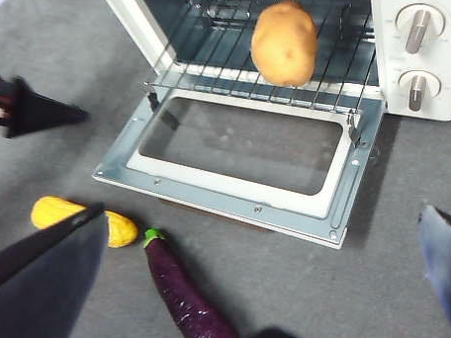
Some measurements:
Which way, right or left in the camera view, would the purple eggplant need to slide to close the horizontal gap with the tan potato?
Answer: Right
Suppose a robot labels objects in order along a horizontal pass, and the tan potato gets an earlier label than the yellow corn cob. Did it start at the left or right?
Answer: Right
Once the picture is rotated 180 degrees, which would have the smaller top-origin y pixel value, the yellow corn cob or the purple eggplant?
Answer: The purple eggplant
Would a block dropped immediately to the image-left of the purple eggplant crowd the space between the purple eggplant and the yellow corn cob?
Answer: Yes
